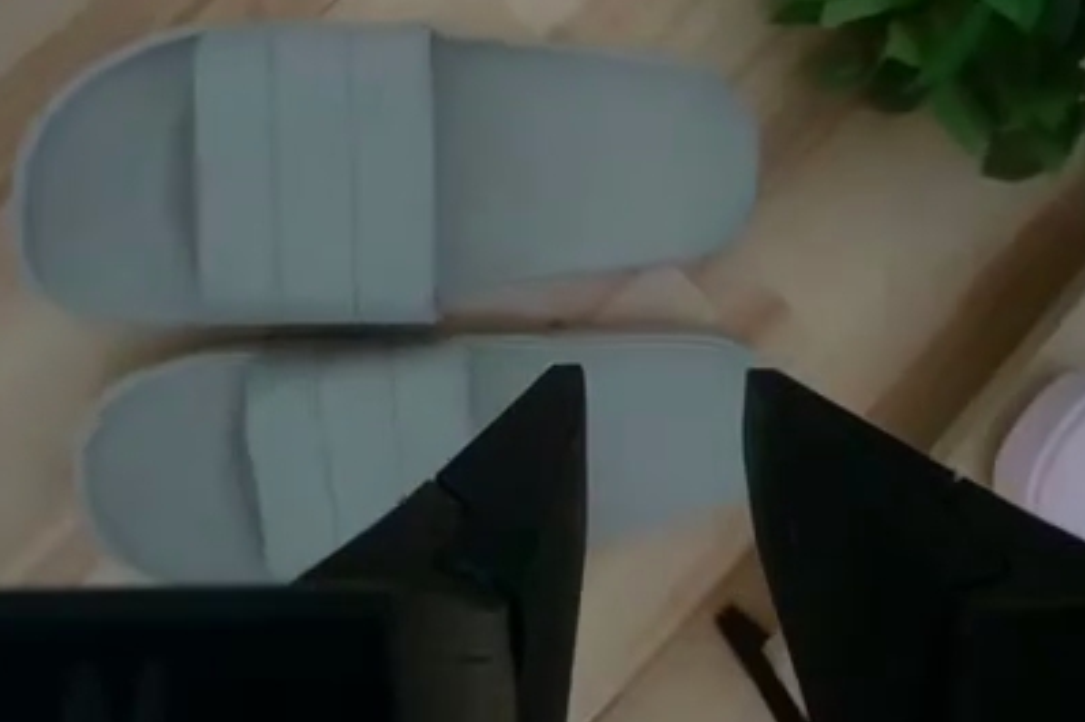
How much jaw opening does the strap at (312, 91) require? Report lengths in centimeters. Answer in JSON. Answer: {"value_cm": 7.0}
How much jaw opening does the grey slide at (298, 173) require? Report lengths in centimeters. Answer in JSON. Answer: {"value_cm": 9.1}
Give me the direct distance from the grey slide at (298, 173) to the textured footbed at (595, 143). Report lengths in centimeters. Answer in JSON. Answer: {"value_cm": 10.9}
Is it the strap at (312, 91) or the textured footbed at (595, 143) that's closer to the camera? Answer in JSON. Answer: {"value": "strap"}
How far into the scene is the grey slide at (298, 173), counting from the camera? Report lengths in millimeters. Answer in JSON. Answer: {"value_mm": 264}
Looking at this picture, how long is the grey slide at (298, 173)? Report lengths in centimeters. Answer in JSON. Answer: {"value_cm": 25.0}
